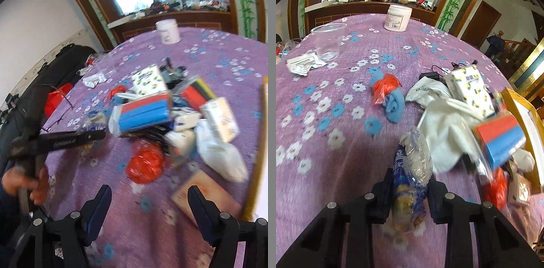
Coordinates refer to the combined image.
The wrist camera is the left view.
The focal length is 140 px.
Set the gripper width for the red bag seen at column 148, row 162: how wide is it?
about 60 mm
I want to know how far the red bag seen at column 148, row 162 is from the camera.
about 194 mm
